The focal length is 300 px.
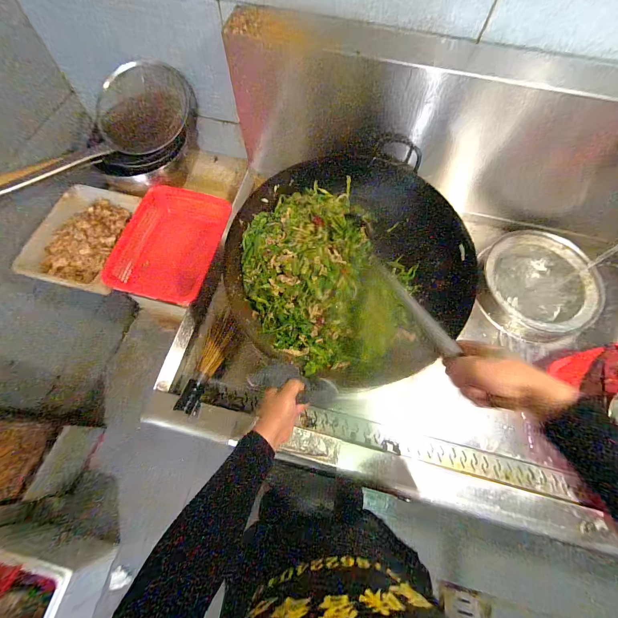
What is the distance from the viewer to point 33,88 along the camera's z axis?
0.961 metres

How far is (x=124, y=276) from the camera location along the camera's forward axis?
0.901 m

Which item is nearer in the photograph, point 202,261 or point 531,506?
point 531,506

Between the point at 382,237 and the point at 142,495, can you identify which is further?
the point at 142,495

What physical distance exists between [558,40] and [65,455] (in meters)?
1.985

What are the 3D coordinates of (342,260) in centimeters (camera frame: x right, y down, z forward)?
(7.3, -10.5, 65.5)

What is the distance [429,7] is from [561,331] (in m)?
0.837

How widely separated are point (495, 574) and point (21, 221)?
4.410 ft

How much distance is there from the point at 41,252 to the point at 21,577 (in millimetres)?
1076

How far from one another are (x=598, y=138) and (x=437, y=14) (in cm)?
60.7

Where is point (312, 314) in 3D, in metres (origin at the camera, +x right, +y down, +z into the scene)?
(0.008, 0.013, 0.654)

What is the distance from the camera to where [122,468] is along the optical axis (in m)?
1.244

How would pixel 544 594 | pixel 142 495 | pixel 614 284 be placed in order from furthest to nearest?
pixel 142 495 > pixel 614 284 > pixel 544 594

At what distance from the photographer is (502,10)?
0.618m

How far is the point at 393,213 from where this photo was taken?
0.777 meters

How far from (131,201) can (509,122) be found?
4.290 feet

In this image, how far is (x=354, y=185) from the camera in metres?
0.783

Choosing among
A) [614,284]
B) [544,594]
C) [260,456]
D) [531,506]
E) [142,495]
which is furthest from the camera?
[142,495]

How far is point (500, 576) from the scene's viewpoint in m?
0.589

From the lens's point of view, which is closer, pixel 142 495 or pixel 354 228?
pixel 354 228

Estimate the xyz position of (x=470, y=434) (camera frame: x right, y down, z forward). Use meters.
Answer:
(0.398, 0.310, 0.748)

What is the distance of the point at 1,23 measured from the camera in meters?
0.843

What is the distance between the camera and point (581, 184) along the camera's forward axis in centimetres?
93.7
